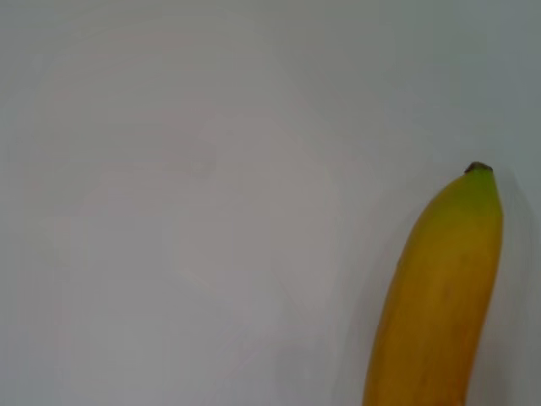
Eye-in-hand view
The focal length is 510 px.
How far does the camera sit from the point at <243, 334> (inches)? 10.2
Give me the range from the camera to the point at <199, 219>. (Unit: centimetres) 28.6
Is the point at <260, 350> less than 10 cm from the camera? No
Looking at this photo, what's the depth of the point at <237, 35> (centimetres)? 31.4
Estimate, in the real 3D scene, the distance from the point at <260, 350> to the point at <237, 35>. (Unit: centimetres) 18.5
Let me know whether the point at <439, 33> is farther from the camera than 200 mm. Yes
